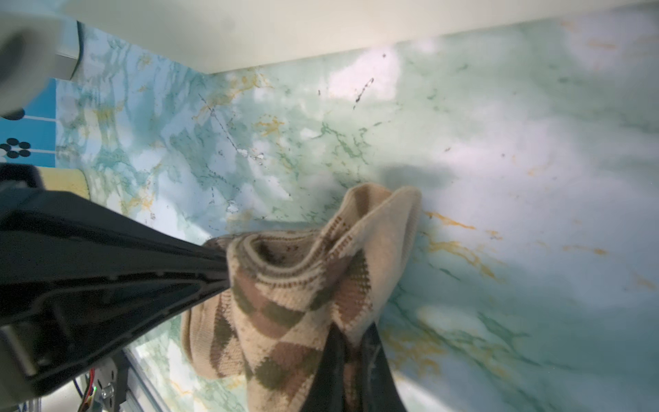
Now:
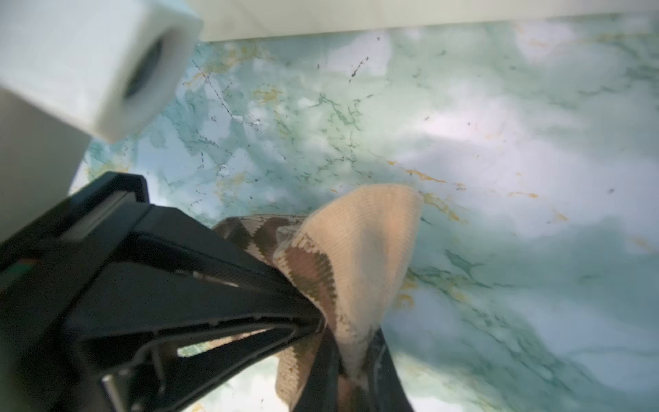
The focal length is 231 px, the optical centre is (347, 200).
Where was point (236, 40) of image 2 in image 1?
[237, 70]
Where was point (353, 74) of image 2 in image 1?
[357, 99]
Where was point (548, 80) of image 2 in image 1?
[618, 95]
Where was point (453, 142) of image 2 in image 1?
[483, 179]
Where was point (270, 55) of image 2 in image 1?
[269, 83]
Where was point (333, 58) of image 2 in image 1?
[334, 82]
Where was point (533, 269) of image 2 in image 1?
[602, 348]
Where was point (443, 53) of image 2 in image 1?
[465, 67]
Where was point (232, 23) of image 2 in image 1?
[228, 55]
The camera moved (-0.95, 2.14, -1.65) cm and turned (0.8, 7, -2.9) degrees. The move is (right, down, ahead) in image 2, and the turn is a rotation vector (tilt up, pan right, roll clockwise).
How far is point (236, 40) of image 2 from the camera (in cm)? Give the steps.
Same point in image 1: (237, 70)
Lens distortion: small, but non-square pixels can throw off triangulation
Depth by eye ≈ 15.9 cm
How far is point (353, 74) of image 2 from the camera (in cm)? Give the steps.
Same point in image 1: (357, 99)
Lens distortion: small, but non-square pixels can throw off triangulation
Depth by eye ≈ 12.6 cm
